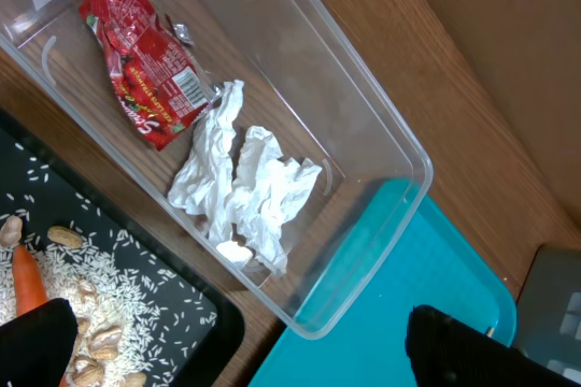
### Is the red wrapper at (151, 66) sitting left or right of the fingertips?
left

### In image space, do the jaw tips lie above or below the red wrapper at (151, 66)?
below

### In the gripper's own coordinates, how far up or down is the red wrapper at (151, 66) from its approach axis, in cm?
4.2 cm up

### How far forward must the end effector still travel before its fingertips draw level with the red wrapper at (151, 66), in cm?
around 22.7 cm

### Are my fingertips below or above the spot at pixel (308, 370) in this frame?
above

